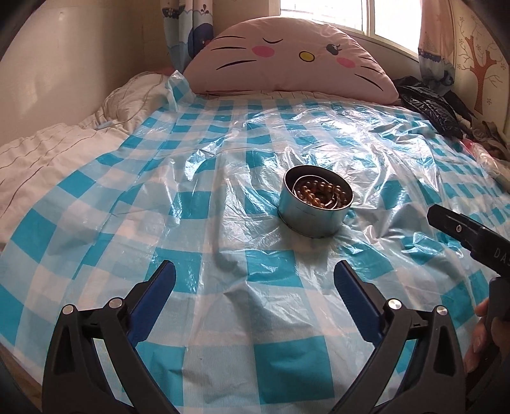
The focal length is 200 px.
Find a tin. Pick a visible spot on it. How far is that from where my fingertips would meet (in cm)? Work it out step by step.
Where the fingertips would meet: pixel (252, 258), depth ~ 13.1 cm
Tin: pixel (314, 207), depth ~ 21.2 cm
Forward = object depth - fingertip depth = 21.2 - 13.1 = 8.1 cm
Right of the fingertips ~ 6.8 cm
Down from the fingertips ~ -3.5 cm
Distance = sqrt(forward**2 + right**2 + down**2) = sqrt(8.1**2 + 6.8**2 + (-3.5)**2) = 11.1 cm
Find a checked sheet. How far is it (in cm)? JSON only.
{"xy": [198, 242], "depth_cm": 22.5}
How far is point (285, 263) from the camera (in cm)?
20.2
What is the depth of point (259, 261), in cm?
19.6
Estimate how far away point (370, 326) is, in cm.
6.2
